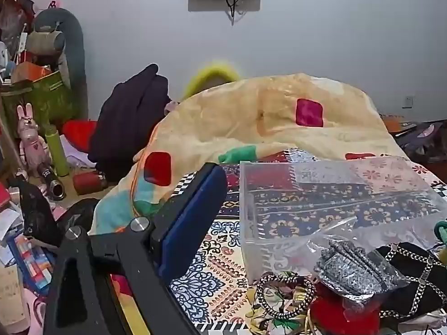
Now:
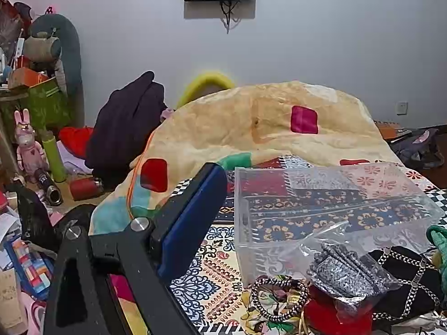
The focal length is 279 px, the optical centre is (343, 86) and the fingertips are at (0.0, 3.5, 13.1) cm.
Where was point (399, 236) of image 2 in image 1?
[406, 232]
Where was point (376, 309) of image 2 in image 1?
[383, 307]
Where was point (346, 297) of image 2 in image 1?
[354, 294]
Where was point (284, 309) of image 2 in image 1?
[289, 306]
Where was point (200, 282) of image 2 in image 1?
[204, 278]
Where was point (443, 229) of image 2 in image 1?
out of view
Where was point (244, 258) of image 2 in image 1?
[249, 254]
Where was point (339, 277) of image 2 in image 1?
[347, 274]
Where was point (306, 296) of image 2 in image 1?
[312, 293]
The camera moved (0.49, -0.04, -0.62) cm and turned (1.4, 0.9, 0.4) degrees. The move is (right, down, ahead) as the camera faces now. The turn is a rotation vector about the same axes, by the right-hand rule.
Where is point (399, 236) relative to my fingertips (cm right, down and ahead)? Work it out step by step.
Match in image 1: (406, 232)
Lens distortion: too large to triangulate
Estimated depth ≈ 29.0 cm
Right of the camera ≈ 6.6 cm
Down from the camera ≈ 17.8 cm
Offset = (right, down, depth) − fingertips = (6.6, 17.8, 29.0) − (0.0, 3.5, 13.1) = (6.6, 14.3, 15.9) cm
Between the fingers? no
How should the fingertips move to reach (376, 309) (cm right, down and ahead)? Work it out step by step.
Match in image 1: (383, 307)
Lens distortion: too large to triangulate
Estimated depth ≈ 19.5 cm
Right of the camera ≈ 3.0 cm
Down from the camera ≈ 20.7 cm
Offset = (right, down, depth) − fingertips = (3.0, 20.7, 19.5) − (0.0, 3.5, 13.1) = (3.0, 17.2, 6.4) cm
Between the fingers? no
